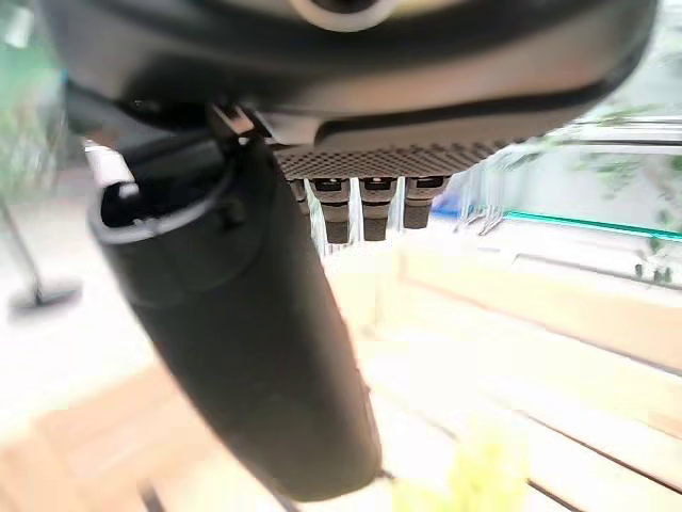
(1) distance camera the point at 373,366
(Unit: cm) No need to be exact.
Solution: 42 cm
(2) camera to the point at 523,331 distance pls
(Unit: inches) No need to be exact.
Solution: 13 in
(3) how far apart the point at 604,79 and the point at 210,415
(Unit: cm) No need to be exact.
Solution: 10 cm
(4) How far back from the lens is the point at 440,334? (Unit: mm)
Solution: 400 mm
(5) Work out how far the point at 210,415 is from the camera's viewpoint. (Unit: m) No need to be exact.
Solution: 0.08 m
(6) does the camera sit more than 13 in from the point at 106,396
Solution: No
